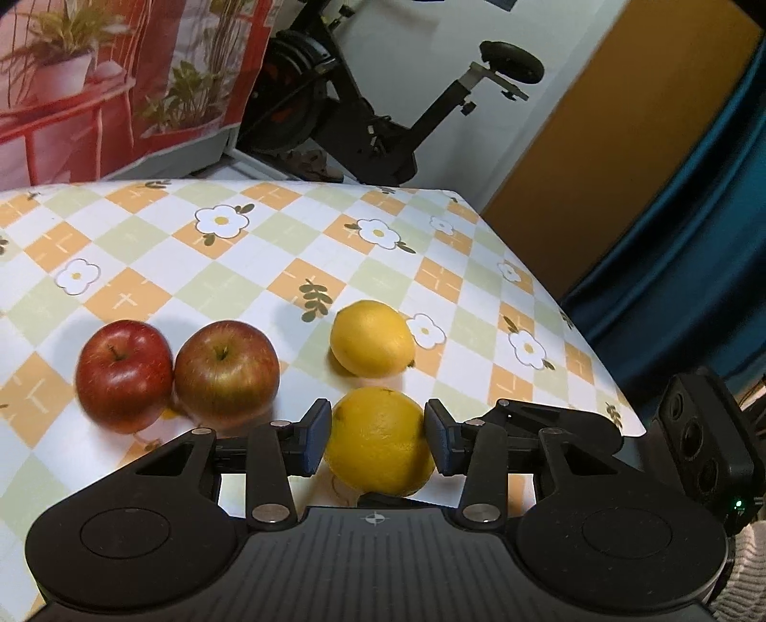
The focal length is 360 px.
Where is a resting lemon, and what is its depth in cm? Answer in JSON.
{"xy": [371, 338], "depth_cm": 24.5}
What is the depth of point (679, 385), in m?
0.14
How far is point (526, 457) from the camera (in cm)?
9.3
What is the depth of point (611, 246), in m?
0.74
